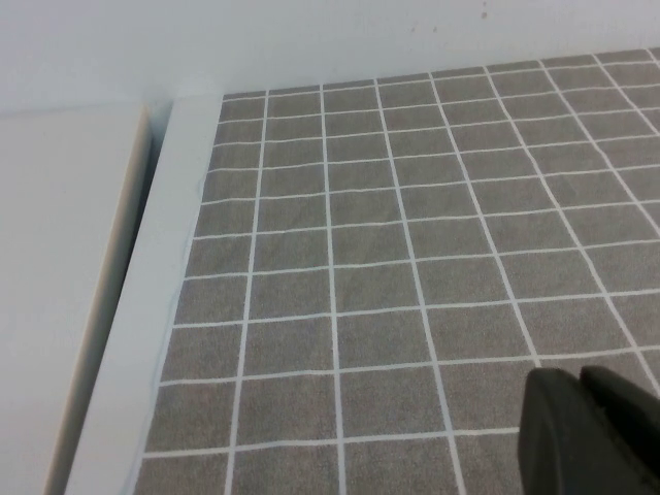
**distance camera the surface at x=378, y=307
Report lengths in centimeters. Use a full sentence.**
The surface at x=378, y=307 lies at roughly 37.1 cm from the camera.

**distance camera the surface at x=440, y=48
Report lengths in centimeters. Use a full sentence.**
The surface at x=440, y=48 lies at roughly 59.5 cm from the camera.

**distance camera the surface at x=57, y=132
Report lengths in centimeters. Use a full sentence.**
The surface at x=57, y=132 lies at roughly 57.4 cm from the camera.

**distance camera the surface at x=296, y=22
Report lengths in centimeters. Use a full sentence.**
The surface at x=296, y=22 lies at roughly 56.7 cm from the camera.

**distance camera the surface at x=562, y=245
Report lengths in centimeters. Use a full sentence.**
The surface at x=562, y=245 lies at roughly 40.0 cm from the camera.

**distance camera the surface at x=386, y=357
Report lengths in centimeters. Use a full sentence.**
The surface at x=386, y=357 lies at roughly 34.2 cm from the camera.

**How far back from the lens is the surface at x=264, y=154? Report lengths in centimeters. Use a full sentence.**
The z-distance from the camera to the surface at x=264, y=154 is 51.7 cm.

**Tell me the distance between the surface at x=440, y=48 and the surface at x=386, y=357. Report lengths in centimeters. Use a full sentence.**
Going straight from the surface at x=440, y=48 to the surface at x=386, y=357 covers 36.5 cm.

